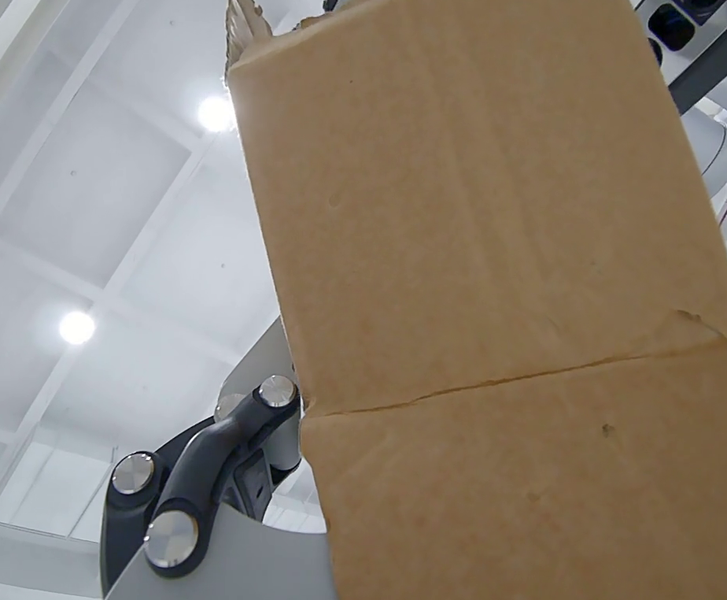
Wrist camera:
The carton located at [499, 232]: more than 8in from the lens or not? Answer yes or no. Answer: No.
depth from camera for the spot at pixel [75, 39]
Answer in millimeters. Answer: Around 3445mm.
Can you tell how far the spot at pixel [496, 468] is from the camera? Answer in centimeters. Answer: Around 10.5cm.
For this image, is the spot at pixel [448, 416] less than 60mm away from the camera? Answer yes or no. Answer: No.
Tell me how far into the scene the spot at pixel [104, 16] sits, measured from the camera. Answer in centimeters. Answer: Around 351.5cm.
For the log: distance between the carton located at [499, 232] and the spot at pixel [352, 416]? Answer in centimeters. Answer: Around 6.9cm.
